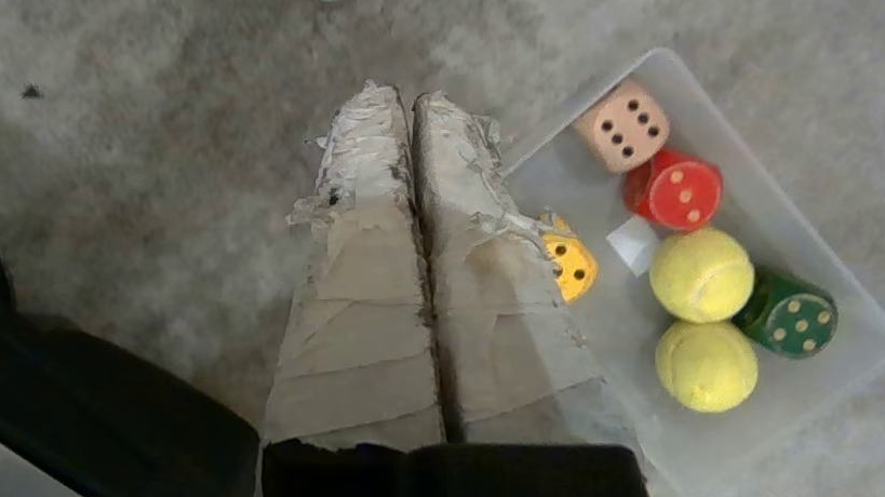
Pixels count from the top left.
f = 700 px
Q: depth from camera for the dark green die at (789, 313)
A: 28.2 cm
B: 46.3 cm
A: B
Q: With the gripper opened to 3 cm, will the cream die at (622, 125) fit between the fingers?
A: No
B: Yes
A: A
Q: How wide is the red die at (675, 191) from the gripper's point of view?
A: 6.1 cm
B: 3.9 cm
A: A
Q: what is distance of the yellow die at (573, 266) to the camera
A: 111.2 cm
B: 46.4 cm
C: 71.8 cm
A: B
